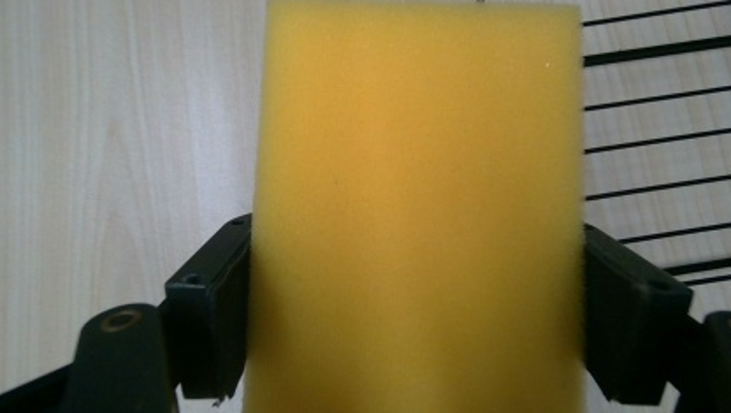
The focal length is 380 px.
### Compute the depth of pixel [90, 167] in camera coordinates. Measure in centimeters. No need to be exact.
18 cm.

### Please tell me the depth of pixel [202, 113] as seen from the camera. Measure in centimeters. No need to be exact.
18 cm.

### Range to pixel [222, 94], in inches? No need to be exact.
7 in.

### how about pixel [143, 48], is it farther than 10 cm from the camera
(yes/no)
Yes.

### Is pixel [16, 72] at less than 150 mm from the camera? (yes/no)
No.

